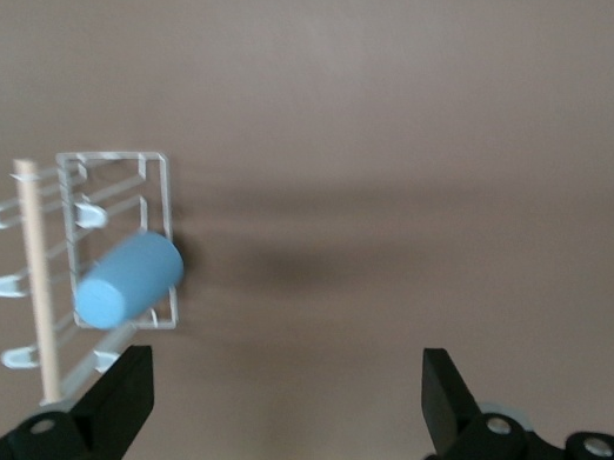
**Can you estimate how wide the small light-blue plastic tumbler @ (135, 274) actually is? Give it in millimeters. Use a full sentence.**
To fit around the small light-blue plastic tumbler @ (135, 274), the fingers should spread 69 mm.

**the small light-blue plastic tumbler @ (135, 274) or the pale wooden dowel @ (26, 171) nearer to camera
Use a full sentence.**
Of the two, the small light-blue plastic tumbler @ (135, 274) and the pale wooden dowel @ (26, 171), the one nearest the camera is the pale wooden dowel.

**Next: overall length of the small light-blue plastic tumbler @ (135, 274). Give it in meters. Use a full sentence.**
Taking its longest dimension, the small light-blue plastic tumbler @ (135, 274) measures about 0.123 m.

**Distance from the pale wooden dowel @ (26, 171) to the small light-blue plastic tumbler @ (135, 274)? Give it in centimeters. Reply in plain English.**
Straight-line distance, the small light-blue plastic tumbler @ (135, 274) to the pale wooden dowel @ (26, 171): 14.2 cm.

